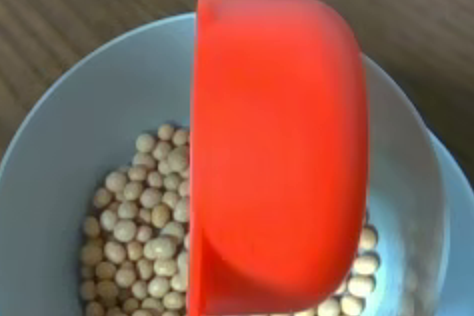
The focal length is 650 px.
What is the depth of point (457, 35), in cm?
24.9
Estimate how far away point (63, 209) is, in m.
0.199
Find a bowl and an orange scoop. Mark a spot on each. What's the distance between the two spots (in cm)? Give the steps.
Bowl: at (121, 93), depth: about 19.5 cm
Orange scoop: at (281, 95), depth: about 9.7 cm
Offset in the image plane: about 3.7 cm
Depth offset = 19.5 - 9.7 = 9.8 cm
Straight-line distance = sqrt(offset in the image plane^2 + depth offset^2) = sqrt(3.7^2 + 9.8^2) = 10.5 cm
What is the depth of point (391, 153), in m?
0.168
